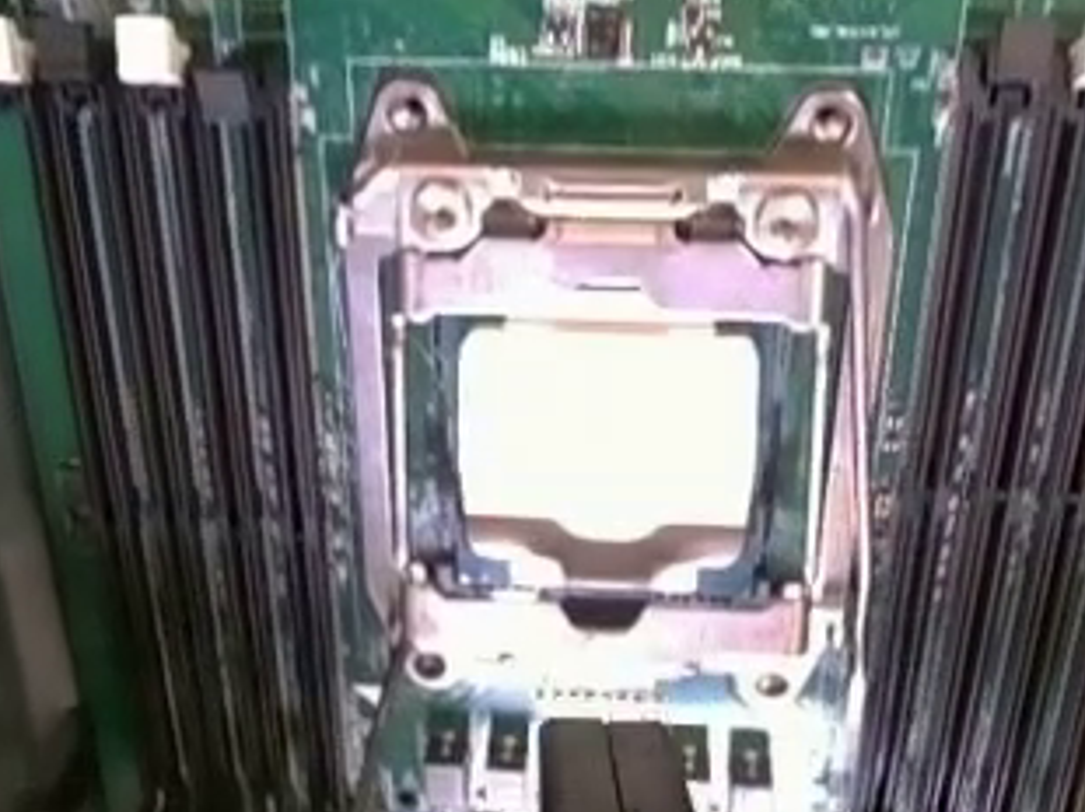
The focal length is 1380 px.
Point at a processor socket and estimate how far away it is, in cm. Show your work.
Pixel: (614, 344)
Opposite edges: (356, 379), (874, 396)
Apparent span = sqrt((874 - 356)**2 + (396 - 379)**2) = 518 px
Physical span ~ 7.5 cm
Depth = focal length * physical span / apparent span = 1380 * 7.5 / 518 = 20.0 cm
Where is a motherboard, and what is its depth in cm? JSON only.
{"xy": [775, 194], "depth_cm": 18.2}
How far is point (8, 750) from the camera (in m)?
0.23
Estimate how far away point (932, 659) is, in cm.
21.7
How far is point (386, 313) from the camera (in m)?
0.20
